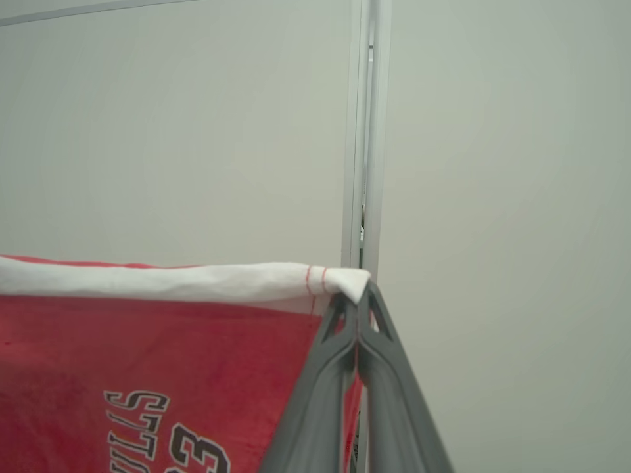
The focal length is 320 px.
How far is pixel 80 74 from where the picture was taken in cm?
80.4

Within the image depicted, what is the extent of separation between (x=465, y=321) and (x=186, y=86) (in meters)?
0.75

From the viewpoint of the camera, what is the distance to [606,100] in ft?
1.75

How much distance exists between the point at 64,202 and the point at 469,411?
0.99m

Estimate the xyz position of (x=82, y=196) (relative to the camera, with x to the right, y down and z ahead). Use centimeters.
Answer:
(-52.5, -8.8, 79.2)

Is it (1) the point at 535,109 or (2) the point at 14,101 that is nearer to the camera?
(1) the point at 535,109

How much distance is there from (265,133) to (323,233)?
0.24 m

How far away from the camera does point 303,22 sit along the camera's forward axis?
67.7 centimetres

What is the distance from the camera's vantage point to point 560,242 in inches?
21.48

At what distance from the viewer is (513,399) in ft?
1.80

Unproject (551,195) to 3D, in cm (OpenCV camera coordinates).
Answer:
(43.7, -7.8, 55.4)

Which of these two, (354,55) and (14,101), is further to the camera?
(14,101)

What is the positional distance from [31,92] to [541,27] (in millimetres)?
1116

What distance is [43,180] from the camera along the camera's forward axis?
819 millimetres

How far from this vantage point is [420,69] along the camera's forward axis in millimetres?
619

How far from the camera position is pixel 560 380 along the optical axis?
527mm

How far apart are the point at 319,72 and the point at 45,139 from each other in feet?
2.17

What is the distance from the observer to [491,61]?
23.00 inches

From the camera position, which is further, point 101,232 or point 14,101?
point 14,101

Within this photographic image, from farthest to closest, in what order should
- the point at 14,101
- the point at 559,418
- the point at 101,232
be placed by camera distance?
the point at 14,101 > the point at 101,232 > the point at 559,418

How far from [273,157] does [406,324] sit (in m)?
0.43

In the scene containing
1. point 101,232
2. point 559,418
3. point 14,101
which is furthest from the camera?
point 14,101

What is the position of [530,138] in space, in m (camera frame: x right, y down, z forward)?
(0.399, -0.185, 0.568)
